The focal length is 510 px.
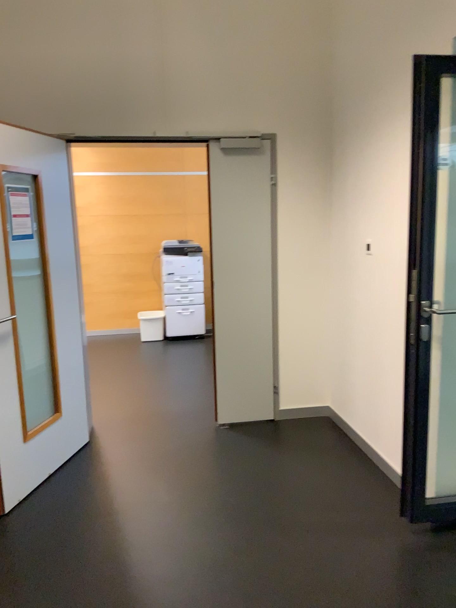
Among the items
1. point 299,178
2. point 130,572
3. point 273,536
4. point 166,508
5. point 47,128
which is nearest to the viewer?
point 130,572

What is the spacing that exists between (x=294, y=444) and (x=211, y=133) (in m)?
2.12

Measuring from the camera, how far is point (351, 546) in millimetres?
2234

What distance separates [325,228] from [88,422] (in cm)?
214

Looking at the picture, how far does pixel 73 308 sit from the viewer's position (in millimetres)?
3166

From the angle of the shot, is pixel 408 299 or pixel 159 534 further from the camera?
pixel 159 534

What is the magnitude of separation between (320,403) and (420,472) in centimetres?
156

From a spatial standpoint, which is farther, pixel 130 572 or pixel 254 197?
pixel 254 197

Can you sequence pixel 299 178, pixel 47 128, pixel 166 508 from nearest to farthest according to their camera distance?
1. pixel 166 508
2. pixel 47 128
3. pixel 299 178

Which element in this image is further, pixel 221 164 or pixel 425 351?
pixel 221 164

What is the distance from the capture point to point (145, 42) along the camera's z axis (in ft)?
10.5

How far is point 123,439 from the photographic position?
342cm

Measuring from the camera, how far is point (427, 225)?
203 centimetres

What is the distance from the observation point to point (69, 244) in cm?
312

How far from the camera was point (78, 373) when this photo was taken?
322 centimetres

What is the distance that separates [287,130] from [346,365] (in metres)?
1.66

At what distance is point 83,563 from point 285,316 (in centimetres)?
205

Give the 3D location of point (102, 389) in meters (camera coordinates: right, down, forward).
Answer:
(-1.09, 0.80, 4.41)

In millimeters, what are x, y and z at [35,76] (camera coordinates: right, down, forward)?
(-1198, -1385, 3160)

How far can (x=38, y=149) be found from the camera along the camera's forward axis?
2822mm

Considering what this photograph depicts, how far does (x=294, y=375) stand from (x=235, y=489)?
1.18 m

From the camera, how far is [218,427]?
360 cm

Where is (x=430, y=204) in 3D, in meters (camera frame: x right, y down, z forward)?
(0.81, -0.37, 2.02)
